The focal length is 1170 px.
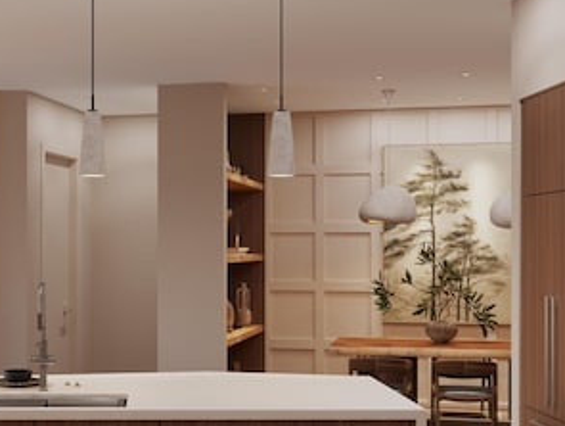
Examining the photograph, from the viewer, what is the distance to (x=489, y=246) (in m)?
10.3

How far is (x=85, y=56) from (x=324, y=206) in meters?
3.60

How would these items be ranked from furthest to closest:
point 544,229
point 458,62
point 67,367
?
point 67,367 → point 458,62 → point 544,229

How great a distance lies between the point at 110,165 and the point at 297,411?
277 inches

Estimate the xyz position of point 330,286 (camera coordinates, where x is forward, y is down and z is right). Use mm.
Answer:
(10571, 664, 424)

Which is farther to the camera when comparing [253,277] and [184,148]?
[253,277]

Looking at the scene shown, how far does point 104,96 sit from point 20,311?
189 centimetres

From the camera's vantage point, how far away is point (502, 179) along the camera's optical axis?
10.3m

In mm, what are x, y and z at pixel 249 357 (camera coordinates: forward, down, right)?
(10551, 1309, -296)

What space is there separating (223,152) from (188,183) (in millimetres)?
344

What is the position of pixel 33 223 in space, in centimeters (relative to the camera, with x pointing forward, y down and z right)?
(918, 8, -199)

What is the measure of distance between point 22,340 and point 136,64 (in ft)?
8.25

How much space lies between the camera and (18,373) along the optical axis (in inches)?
179

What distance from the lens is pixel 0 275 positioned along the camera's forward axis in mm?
8997

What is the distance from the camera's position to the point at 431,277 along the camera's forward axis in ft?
33.8

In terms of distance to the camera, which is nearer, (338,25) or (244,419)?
(244,419)

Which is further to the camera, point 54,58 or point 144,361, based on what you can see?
point 144,361

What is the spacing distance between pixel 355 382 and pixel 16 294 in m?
4.81

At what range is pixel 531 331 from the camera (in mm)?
5807

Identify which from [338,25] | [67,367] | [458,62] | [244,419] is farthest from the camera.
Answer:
[67,367]

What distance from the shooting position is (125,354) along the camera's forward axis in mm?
10761

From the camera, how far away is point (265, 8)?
6.17m

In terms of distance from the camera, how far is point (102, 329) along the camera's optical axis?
10.8 metres
